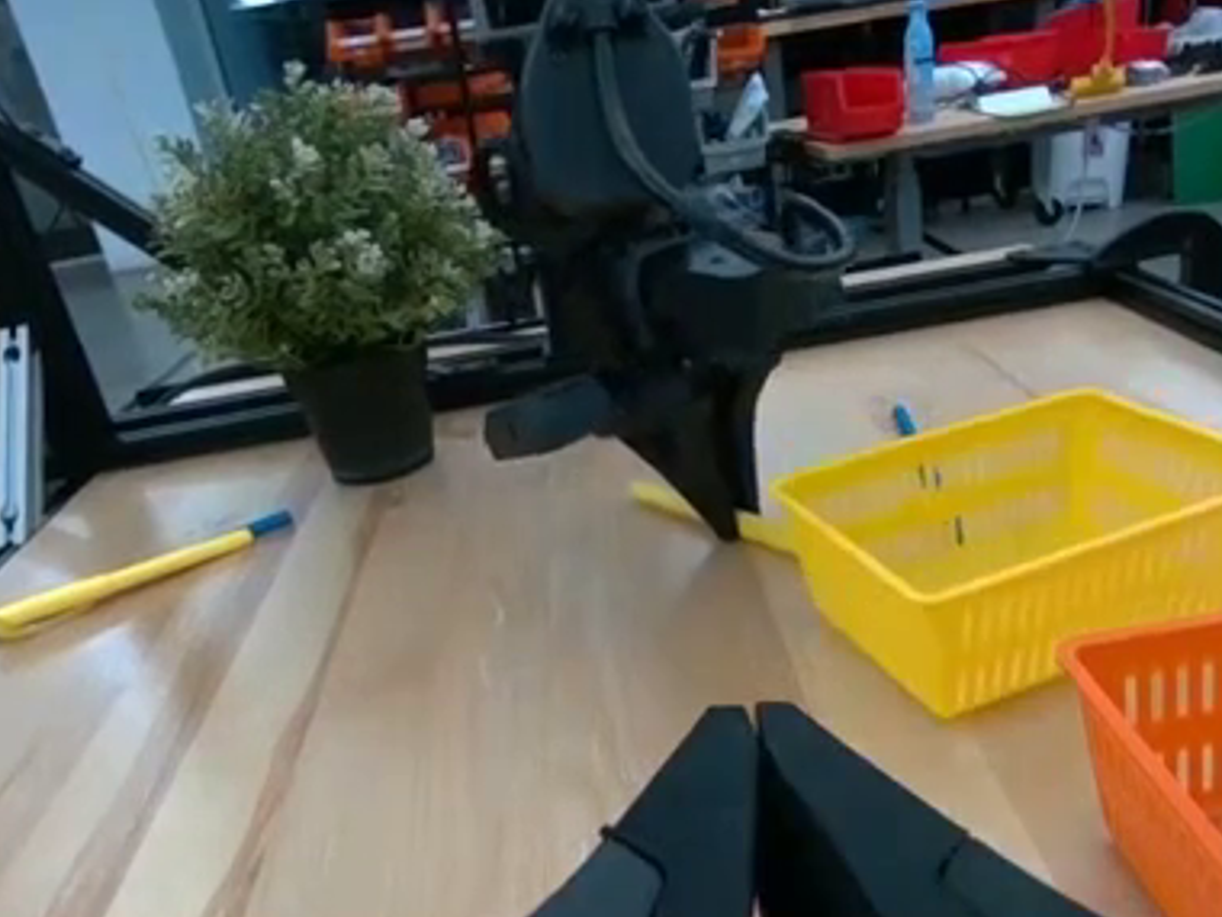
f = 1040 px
farthest of the yellow basket at (1030, 529) and the yellow pencil at (20, 616): the yellow pencil
the plant at (323, 236) physical width: 0.17 m
